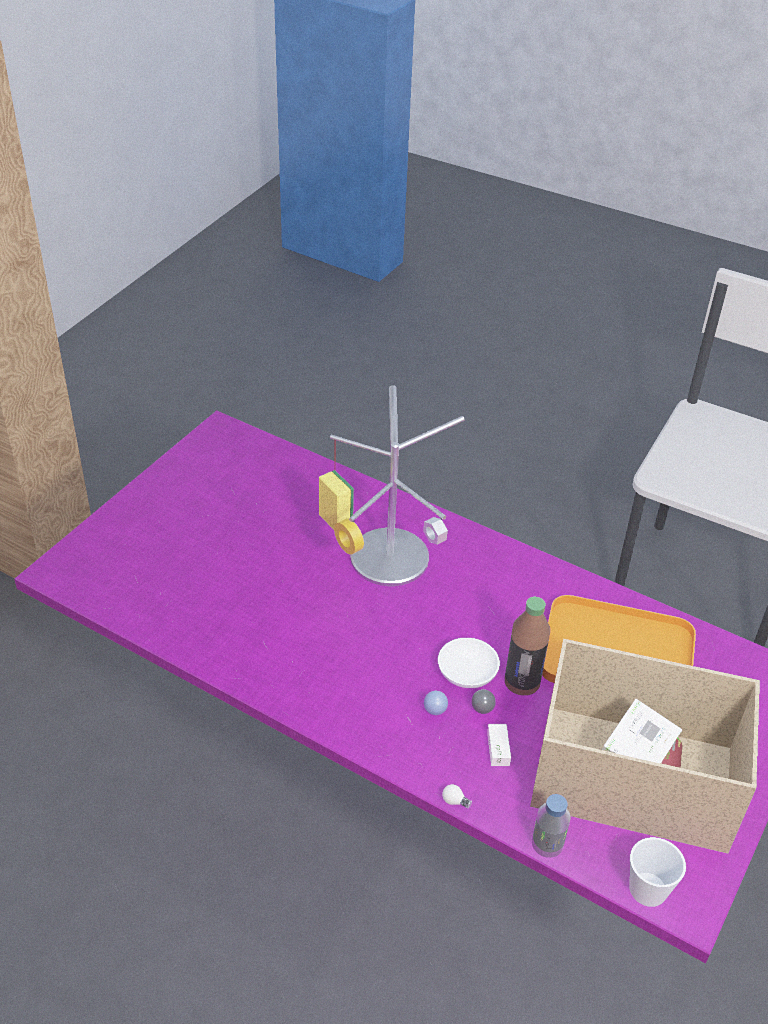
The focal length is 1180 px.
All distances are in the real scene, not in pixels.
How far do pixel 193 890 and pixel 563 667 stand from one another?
1119 mm

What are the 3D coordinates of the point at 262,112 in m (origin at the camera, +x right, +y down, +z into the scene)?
(-0.482, -1.584, 4.670)

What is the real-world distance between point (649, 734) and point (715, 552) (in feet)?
5.502

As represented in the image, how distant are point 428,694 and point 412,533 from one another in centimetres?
40.2

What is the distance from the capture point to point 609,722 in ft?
6.325

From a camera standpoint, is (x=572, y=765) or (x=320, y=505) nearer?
(x=572, y=765)

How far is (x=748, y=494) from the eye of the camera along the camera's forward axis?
9.336ft

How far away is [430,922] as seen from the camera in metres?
2.502

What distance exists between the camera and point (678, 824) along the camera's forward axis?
68.66 inches

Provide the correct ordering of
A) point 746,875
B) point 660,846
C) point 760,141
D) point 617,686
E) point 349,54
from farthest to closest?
point 760,141 → point 349,54 → point 746,875 → point 617,686 → point 660,846

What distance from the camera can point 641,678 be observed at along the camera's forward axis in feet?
6.046

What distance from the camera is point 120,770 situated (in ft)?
9.045

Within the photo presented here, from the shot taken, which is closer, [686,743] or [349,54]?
[686,743]

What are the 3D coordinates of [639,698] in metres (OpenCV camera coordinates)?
(0.407, 0.297, 1.875)

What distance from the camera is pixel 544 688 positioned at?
197.9 centimetres

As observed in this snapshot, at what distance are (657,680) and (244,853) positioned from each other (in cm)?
117.5

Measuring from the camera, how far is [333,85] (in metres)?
3.948
